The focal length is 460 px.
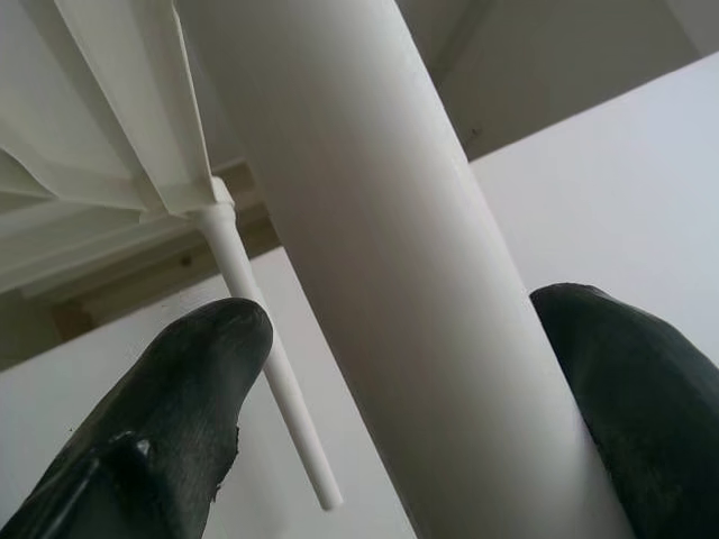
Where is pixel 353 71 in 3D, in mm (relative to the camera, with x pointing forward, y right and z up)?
(62, -1, 26)

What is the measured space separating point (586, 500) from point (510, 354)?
0.023 m

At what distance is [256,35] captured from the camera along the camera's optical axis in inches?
2.47

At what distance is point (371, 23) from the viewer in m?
0.065

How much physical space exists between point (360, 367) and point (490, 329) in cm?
1.9

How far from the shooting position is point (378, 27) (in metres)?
0.066

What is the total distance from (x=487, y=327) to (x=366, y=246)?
0.021m

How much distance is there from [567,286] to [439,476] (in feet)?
0.138

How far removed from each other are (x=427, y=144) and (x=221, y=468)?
61 mm

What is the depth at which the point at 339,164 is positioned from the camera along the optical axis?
0.062 meters

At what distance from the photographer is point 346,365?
0.069 m

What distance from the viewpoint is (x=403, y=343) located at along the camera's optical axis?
0.062 m

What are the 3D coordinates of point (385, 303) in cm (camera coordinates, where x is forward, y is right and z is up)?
(6.2, 0.3, -0.6)

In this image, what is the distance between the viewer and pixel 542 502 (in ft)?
0.204

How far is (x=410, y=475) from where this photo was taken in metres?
0.066

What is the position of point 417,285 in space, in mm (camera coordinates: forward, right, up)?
(62, 8, -3)

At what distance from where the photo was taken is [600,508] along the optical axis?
0.210 ft
